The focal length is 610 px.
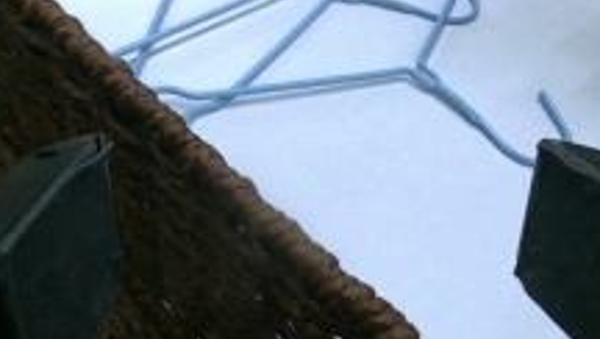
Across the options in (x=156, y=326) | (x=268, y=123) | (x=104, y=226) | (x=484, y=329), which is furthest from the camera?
(x=268, y=123)

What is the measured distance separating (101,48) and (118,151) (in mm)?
31

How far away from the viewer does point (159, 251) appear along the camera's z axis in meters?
0.197

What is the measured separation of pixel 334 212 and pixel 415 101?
0.099m

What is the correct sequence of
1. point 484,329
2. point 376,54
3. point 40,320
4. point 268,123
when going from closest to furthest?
point 40,320 < point 484,329 < point 268,123 < point 376,54

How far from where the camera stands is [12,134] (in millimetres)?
271

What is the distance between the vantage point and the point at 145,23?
0.361 meters

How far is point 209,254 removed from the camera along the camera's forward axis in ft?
0.543

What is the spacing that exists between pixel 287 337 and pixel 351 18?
279mm

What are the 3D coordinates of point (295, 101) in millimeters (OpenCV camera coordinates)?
(-3, -36, 337)

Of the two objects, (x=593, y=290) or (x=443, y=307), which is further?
(x=443, y=307)

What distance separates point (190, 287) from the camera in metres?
0.192

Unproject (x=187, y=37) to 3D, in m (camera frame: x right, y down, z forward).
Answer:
(-0.065, -0.076, 0.358)

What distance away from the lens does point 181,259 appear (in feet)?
0.604

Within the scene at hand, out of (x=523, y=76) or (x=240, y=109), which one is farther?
(x=523, y=76)

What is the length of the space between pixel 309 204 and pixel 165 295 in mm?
93

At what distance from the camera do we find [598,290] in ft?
0.304

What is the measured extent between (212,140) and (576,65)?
9.66 inches

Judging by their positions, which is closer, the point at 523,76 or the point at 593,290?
the point at 593,290

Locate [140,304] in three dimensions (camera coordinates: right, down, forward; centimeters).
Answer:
(-6.5, 5.5, 23.9)

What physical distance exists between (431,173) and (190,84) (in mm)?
138

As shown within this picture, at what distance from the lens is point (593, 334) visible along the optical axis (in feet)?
0.307

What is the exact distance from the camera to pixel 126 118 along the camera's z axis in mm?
161
